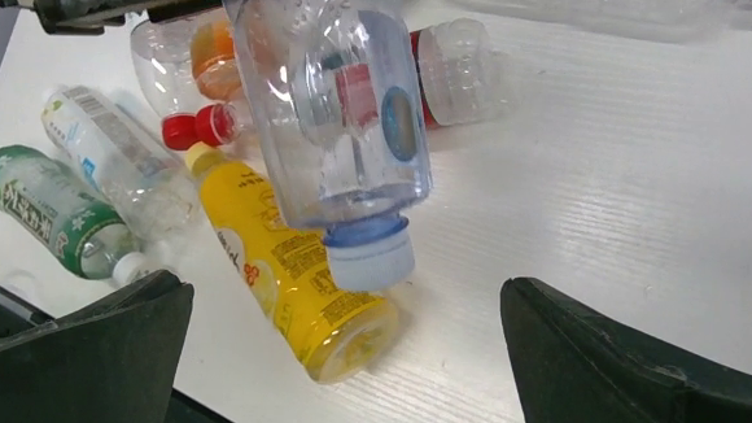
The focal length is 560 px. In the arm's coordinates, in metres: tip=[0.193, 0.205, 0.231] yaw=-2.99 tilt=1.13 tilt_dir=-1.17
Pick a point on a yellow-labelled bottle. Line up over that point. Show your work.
Yellow-labelled bottle: pixel (335, 325)
Where the gripper would land: (511, 310)
Gap right in the picture ≈ -0.087 m
Gap up in the picture ≈ -0.010 m
Picture right, in the arm's axes = (cos(yaw), sin(yaw)) = (cos(-2.99), sin(-2.99)) = (-0.989, -0.151)
Picture up, in the arm's axes = (-sin(yaw), cos(yaw)) = (0.151, -0.989)
Move = gap right × picture right + gap up × picture up = -0.087 × (-0.989, -0.151) + (-0.010) × (0.151, -0.989) = (0.085, 0.023) m
New position = tip + move = (0.193, 0.205) + (0.085, 0.023) = (0.278, 0.228) m
Distance to move = √(0.085² + 0.023²) = 0.088 m
Already lined up (within 0.02 m)? 0.088 ≥ 0.02, so no
